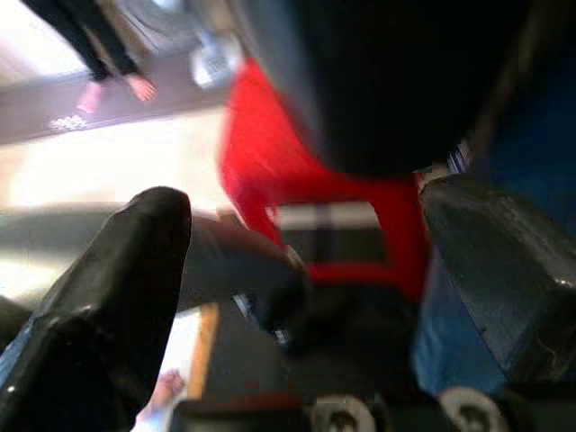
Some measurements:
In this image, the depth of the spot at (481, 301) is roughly 8 cm.
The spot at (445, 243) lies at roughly 9 cm from the camera.
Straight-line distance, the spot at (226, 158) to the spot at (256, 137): 5 cm.
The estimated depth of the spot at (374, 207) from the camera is 42 cm.
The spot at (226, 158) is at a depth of 45 cm.
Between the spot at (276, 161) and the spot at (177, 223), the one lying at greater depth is the spot at (276, 161).
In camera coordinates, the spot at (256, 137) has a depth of 45 cm.
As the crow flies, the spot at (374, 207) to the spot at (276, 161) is 12 cm.
